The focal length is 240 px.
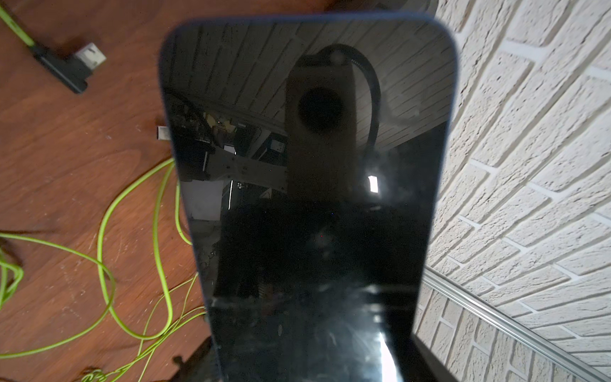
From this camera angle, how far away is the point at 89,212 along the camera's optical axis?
145mm

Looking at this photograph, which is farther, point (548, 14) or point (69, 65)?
point (548, 14)

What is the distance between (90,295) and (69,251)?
1.60 inches

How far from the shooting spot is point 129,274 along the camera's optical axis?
186 millimetres

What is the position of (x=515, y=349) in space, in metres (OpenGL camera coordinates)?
(0.574, -0.403, -0.605)

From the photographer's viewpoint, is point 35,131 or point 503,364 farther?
point 503,364

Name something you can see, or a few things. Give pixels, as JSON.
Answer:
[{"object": "blue-edged phone", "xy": [309, 207]}]

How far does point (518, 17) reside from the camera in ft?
0.918

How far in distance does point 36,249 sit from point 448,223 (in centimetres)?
65.0

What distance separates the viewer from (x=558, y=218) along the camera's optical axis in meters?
0.389

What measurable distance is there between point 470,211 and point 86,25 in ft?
1.967

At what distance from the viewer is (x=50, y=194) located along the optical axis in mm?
127

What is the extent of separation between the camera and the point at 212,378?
8.1cm

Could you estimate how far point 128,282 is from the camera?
188 mm

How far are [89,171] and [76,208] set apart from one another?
0.022 m

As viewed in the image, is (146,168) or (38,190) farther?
(146,168)

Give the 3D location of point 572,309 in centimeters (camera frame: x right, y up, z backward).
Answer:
(58.3, -24.1, -48.5)

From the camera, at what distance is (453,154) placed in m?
0.438
